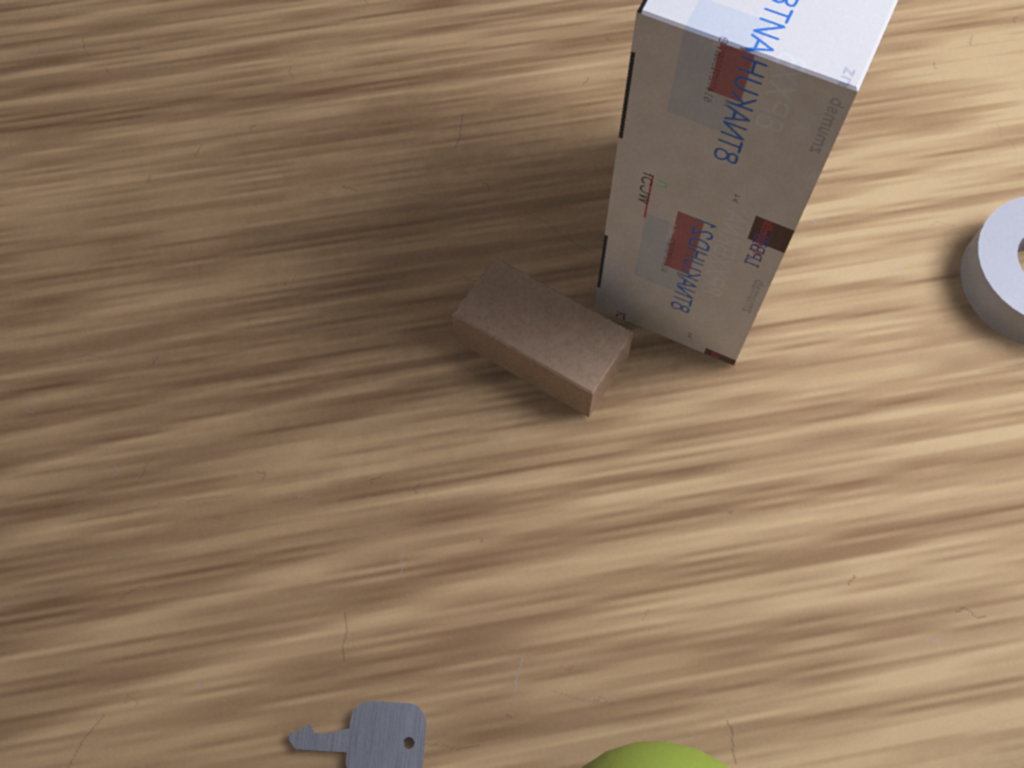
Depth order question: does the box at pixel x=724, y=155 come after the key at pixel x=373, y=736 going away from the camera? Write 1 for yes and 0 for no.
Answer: 0
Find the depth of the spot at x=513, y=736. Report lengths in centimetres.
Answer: 37.3
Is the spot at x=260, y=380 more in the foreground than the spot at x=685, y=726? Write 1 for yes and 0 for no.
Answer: 0
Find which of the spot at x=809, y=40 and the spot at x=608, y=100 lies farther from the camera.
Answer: spot at x=608, y=100
